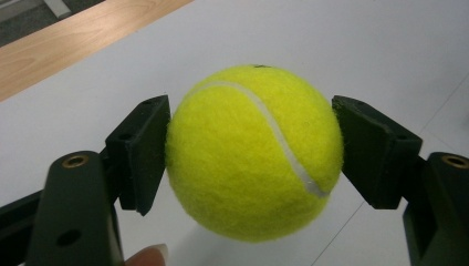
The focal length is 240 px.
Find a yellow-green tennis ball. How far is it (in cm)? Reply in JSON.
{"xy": [254, 146], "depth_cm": 7.7}
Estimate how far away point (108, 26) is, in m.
0.31
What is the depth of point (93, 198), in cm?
6.0
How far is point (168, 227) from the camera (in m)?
0.19
